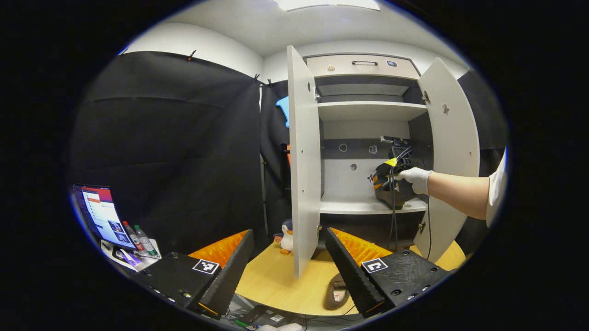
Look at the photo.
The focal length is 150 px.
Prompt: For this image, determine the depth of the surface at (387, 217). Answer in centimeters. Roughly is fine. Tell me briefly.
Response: Depth: 62cm.

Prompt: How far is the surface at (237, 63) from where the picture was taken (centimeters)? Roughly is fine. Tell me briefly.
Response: Maybe 116cm.

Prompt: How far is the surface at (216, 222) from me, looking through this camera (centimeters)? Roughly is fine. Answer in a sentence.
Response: I'd estimate 76cm.

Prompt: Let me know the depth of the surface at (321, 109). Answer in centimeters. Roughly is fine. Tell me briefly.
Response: 53cm, roughly.

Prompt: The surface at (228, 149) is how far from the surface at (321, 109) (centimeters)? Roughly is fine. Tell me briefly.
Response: About 62cm apart.

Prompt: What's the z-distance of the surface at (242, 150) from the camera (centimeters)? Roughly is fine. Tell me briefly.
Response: 95cm from the camera.

